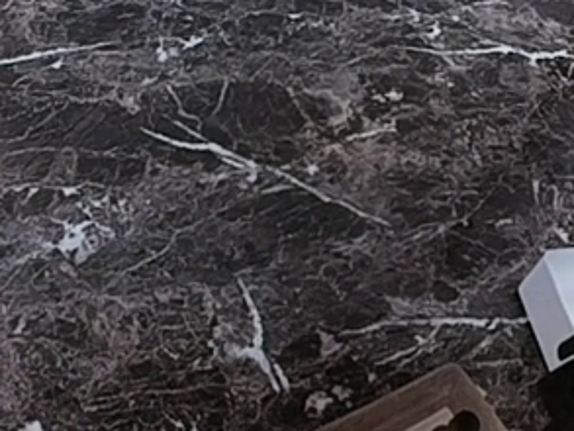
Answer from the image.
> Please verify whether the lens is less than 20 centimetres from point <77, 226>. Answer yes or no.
no
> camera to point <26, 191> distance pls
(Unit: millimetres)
Point <26, 191> sits about 383 millimetres away.
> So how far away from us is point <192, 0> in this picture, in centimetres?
About 52.4 centimetres from the camera.
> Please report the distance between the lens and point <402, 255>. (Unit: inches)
16.3 inches.
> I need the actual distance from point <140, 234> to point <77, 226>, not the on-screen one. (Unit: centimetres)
About 3.7 centimetres apart.
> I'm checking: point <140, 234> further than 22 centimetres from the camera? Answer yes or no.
yes
